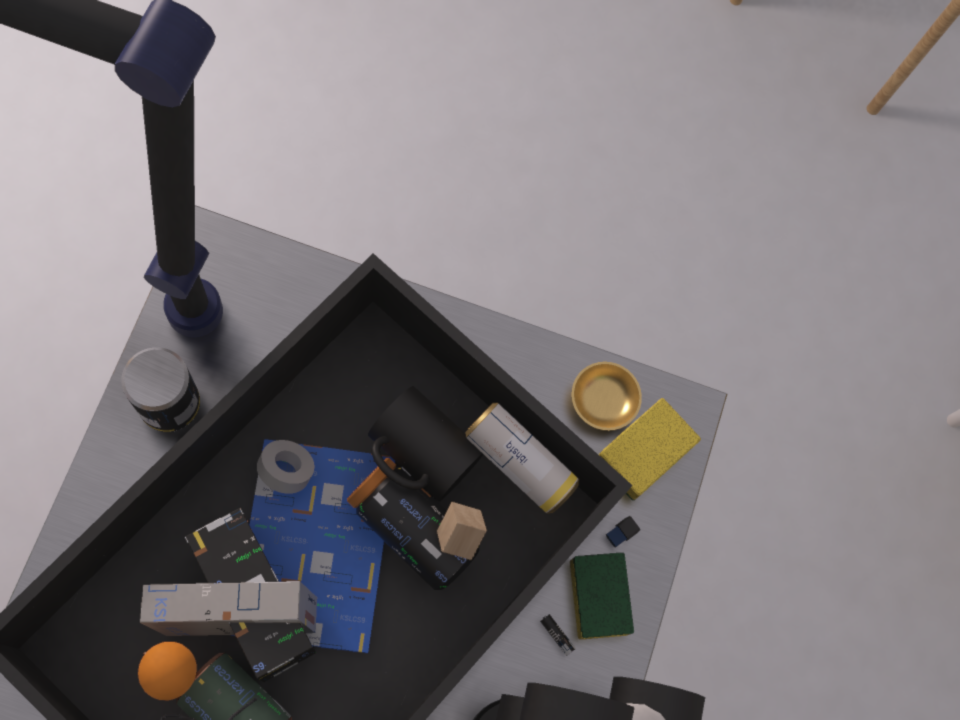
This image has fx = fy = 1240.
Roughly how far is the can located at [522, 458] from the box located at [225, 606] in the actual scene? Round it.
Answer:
0.4m.
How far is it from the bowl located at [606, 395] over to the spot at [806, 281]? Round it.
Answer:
1.1m.
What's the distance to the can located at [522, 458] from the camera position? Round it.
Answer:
1.4m.
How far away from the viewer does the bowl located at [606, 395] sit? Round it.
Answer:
1.5m.
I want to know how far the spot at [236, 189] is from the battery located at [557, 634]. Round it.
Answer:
1.4m.
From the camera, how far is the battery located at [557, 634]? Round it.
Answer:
1.4m.
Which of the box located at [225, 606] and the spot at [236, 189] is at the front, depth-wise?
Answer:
The box located at [225, 606].
